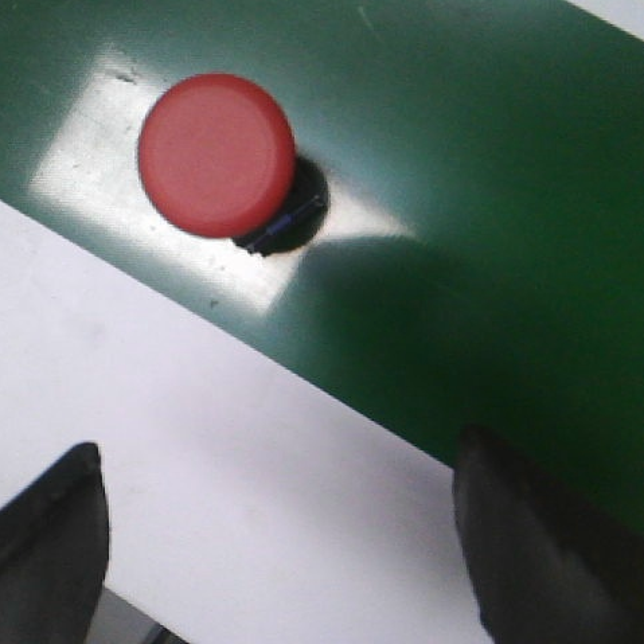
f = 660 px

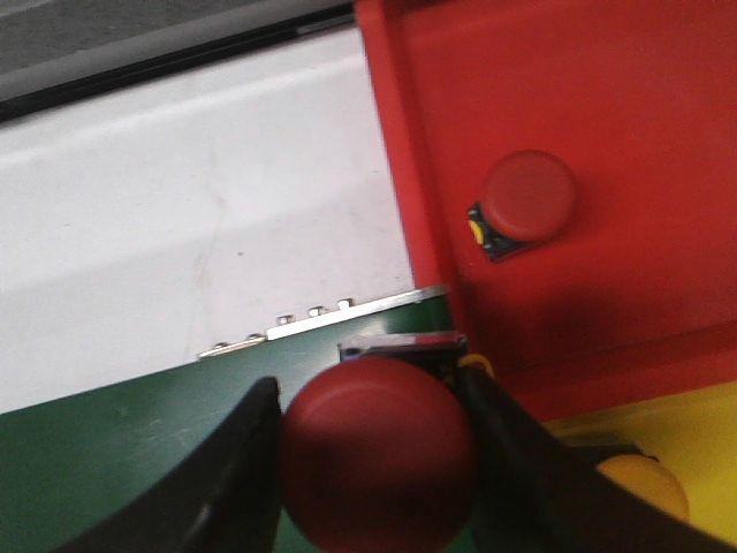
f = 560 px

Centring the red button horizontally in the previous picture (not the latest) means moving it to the right.
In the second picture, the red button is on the right.
